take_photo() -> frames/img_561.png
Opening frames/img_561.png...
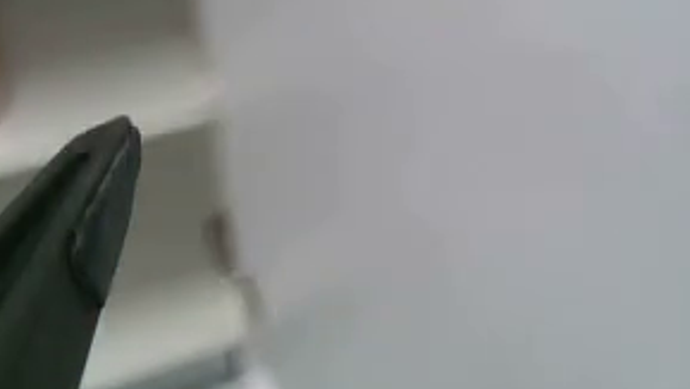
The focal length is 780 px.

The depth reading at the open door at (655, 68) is 0.200 m.
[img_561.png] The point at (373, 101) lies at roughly 0.342 m from the camera.
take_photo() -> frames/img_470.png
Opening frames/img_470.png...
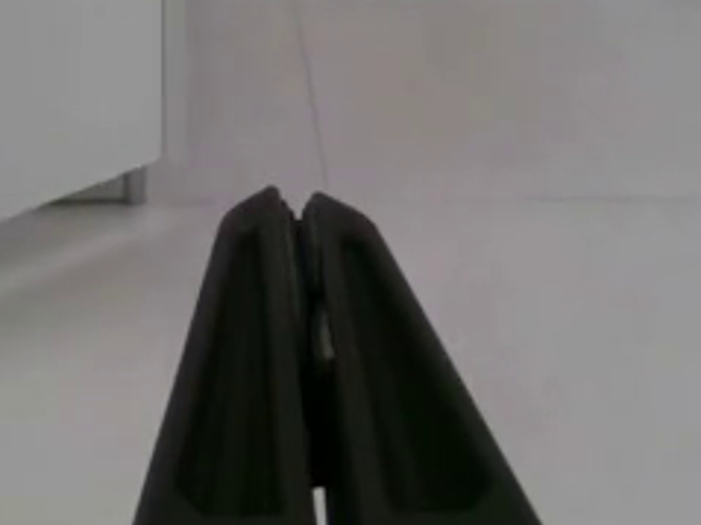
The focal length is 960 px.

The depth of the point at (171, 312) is 0.891 m.
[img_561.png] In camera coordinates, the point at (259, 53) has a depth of 0.446 m.
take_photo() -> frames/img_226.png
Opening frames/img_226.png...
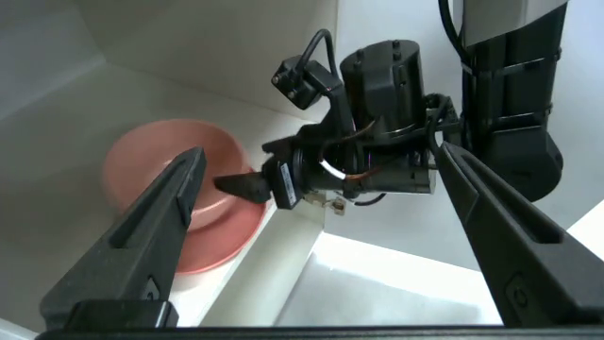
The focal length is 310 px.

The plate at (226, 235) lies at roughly 0.355 m from the camera.
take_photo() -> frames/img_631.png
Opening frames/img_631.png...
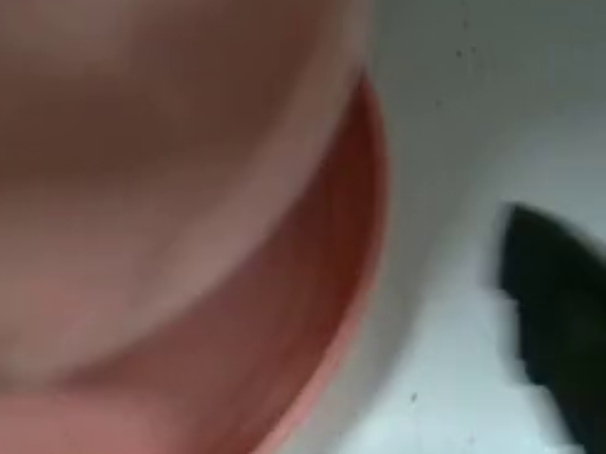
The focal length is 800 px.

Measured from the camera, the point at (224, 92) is 0.161 m away.
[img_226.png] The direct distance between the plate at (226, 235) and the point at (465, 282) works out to 0.660 m.
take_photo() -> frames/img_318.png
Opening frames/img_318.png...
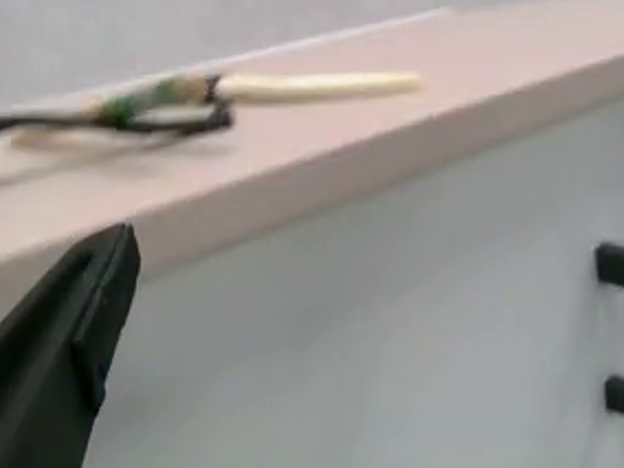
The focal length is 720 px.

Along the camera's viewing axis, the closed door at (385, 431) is 0.257 m out.
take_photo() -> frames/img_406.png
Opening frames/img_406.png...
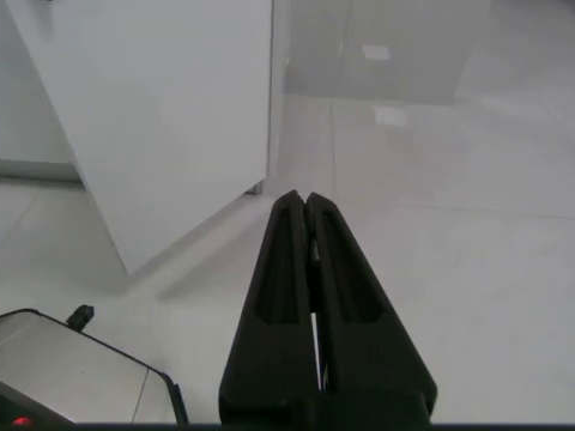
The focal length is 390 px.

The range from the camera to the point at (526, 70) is 1.568 m.
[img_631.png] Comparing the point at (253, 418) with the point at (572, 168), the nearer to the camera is the point at (253, 418).
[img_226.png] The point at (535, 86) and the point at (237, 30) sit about 0.396 m from each other.
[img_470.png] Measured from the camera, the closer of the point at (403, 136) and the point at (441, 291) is the point at (441, 291).
